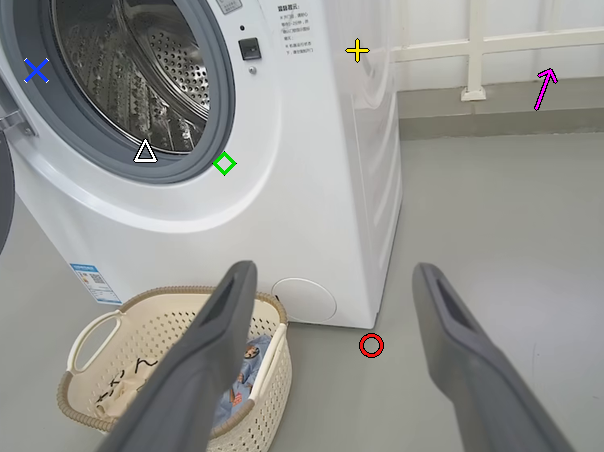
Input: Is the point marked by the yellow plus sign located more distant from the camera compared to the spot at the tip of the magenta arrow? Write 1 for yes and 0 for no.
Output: 0
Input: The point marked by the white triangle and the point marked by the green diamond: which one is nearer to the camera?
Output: The point marked by the green diamond.
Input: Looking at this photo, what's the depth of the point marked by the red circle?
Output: 62 cm.
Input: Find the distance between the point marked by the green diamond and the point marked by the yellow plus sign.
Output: 22 cm.
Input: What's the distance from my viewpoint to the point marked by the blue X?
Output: 53 cm.
